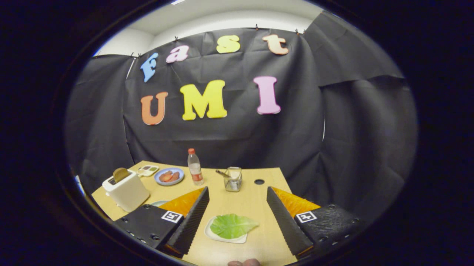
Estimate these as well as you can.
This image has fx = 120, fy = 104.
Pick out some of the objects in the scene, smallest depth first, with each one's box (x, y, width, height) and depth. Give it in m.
glass jar: [224, 167, 18, 25]; 0.527 m
clear plastic bottle: [187, 148, 17, 37]; 0.544 m
pink letter: [253, 76, 28, 39]; 0.778 m
yellow letter: [180, 80, 47, 40]; 0.798 m
orange letter: [141, 92, 27, 33]; 0.825 m

